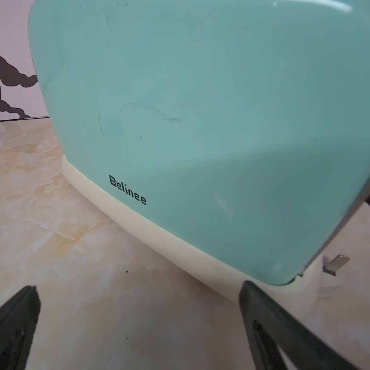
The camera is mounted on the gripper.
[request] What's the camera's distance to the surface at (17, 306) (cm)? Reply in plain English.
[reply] Looking through the camera, the surface at (17, 306) is about 6.9 centimetres away.
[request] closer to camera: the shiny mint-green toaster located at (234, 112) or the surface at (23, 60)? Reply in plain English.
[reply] Of the shiny mint-green toaster located at (234, 112) and the surface at (23, 60), nearest the camera position is the shiny mint-green toaster located at (234, 112).
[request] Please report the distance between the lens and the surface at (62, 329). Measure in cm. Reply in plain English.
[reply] From the viewpoint of this photo, the surface at (62, 329) is 15.2 centimetres away.
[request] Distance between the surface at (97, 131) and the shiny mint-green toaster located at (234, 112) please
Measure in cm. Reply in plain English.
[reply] The 3D distance between the surface at (97, 131) and the shiny mint-green toaster located at (234, 112) comes to 10.0 centimetres.
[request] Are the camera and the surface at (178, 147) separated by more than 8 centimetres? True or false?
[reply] true
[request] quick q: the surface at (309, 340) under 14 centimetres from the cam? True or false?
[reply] true
